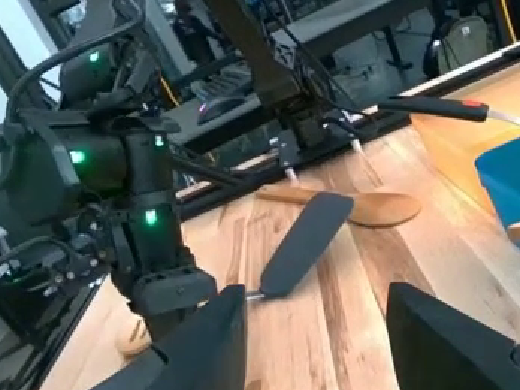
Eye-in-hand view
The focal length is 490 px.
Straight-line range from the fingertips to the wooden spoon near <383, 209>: 434mm.
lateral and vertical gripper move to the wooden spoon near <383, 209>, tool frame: Right 99mm, then down 123mm.
